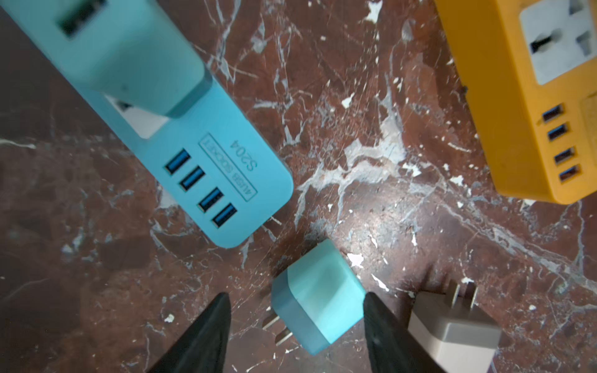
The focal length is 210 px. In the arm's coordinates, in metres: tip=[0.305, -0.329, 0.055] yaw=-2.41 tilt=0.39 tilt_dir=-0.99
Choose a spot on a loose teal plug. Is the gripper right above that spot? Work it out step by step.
Loose teal plug: at (318, 297)
Spot straight below the gripper: (295, 277)
Error right in the picture ≈ 0.013 m
Error up in the picture ≈ -0.010 m
Picture right, in the arm's axes = (cos(yaw), sin(yaw)) = (cos(-2.41), sin(-2.41)) = (-0.744, -0.668)
Picture up, in the arm's axes = (-sin(yaw), cos(yaw)) = (0.668, -0.744)
Move = error right × picture right + error up × picture up = 0.013 × (-0.744, -0.668) + (-0.010) × (0.668, -0.744) = (-0.016, -0.001) m
Goal = tip + move = (0.305, -0.329) + (-0.016, -0.001) = (0.289, -0.330) m
Length of the move = √((-0.016)² + (-0.001)²) = 0.016 m
Lined up (within 0.02 m)? 0.016 < 0.02, so yes
